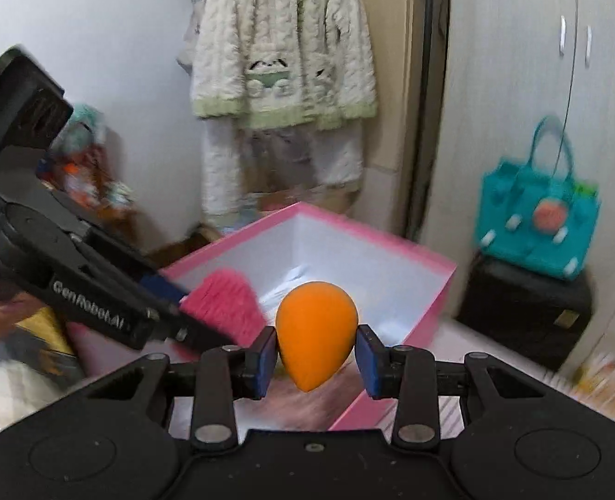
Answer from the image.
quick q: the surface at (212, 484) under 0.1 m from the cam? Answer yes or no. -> yes
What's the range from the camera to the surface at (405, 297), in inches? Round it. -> 14 in.
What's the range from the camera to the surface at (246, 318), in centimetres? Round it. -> That's 21 cm.
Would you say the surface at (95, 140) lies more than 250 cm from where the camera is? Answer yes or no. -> no
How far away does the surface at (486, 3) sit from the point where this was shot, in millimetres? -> About 640 mm from the camera.
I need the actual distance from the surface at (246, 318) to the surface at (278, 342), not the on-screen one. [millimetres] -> Straight line: 77 mm.
